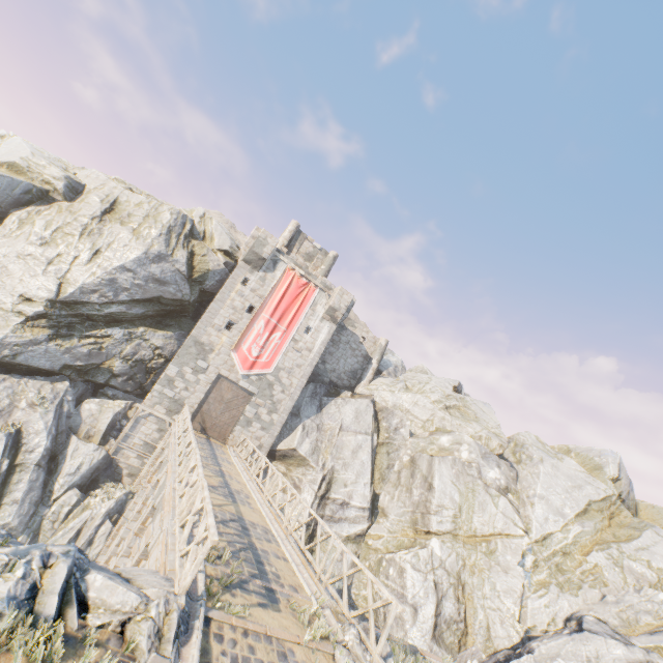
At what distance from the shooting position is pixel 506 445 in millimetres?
27016

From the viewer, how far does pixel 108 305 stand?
2066 centimetres

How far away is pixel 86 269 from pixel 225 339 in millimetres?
9176

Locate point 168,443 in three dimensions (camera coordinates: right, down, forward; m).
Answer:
(-9.62, 6.63, 19.55)

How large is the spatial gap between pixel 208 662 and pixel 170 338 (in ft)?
69.8

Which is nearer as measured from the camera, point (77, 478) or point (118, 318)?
point (77, 478)

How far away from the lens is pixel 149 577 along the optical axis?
18.6ft

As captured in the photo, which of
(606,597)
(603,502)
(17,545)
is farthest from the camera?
(603,502)

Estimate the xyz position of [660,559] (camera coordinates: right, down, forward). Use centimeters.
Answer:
(1848, 1283, 1862)

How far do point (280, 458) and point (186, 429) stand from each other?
11.3 m

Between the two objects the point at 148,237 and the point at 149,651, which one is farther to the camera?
the point at 148,237

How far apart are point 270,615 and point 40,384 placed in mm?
19942

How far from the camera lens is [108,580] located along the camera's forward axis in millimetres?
4895

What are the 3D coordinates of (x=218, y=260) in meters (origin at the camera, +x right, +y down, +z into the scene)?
(-8.85, -5.54, 25.88)

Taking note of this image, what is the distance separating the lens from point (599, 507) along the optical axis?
21.4 meters

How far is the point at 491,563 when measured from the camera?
19125 millimetres

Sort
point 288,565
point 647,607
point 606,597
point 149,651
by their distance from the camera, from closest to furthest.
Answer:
point 149,651 → point 288,565 → point 647,607 → point 606,597

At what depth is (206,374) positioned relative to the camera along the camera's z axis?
2286cm

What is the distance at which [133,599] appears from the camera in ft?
15.9

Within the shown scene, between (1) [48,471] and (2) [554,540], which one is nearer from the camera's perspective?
(1) [48,471]

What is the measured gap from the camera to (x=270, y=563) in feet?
28.9

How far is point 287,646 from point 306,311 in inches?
847

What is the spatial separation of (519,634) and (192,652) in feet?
64.0
